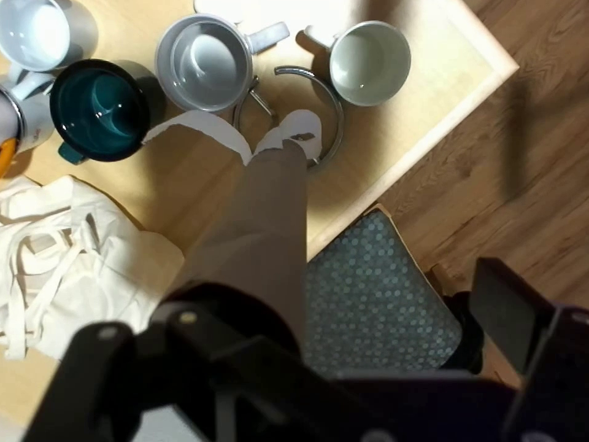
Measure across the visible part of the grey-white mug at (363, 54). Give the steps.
True span ≈ 7.9 cm
Opposite edges: (330, 72), (402, 33)
Span in the image = √((402 − 330)² + (72 − 33)²) = 82 px
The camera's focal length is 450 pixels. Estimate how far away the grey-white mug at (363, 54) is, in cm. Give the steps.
Distance = focal length × true span ÷ span in the image = 450 × 7.9 ÷ 82 = 43.4 cm
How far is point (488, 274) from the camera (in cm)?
14.8
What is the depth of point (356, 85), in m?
0.476
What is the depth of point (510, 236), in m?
1.398
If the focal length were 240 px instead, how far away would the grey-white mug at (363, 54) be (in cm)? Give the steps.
Distance = focal length × true span ÷ span in the image = 240 × 7.9 ÷ 82 = 23.1 cm
